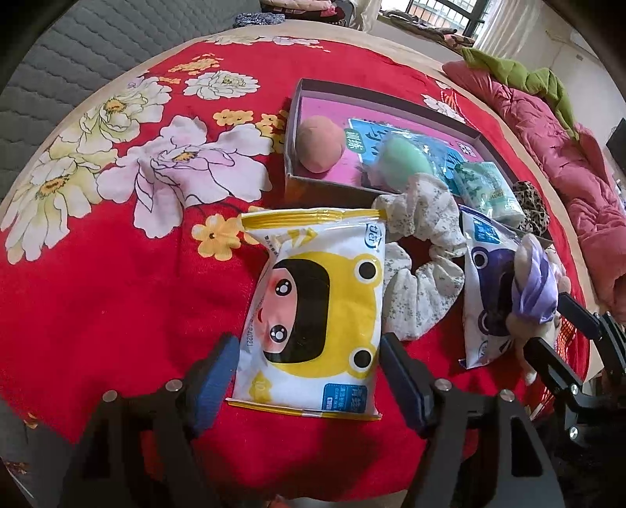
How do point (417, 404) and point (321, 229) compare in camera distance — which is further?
point (321, 229)

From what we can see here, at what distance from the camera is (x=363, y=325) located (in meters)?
0.110

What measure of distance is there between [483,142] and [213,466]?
49.0 centimetres

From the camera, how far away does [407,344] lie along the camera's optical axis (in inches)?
5.16

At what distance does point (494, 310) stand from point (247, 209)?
0.172m

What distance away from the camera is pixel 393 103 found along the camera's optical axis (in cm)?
25.9

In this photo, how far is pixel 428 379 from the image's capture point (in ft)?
0.248

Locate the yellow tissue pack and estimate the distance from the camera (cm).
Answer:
(313,313), 11.1 cm

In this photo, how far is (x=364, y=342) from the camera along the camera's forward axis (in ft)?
0.356

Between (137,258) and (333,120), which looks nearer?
(137,258)

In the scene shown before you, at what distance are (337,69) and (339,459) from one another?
1.721ft

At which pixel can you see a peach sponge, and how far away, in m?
(321, 149), 0.153 m

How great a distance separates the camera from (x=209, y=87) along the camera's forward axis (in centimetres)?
22.2

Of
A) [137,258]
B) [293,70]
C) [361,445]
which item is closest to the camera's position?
[361,445]

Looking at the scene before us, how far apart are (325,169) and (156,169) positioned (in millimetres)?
125

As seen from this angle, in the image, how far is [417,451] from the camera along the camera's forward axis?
0.347 ft

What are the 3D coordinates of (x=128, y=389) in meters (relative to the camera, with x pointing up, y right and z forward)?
(-0.064, -0.100, 0.092)

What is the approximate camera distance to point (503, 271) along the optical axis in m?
0.126

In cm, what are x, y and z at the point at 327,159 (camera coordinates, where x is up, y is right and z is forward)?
(8.1, 1.2, 15.8)
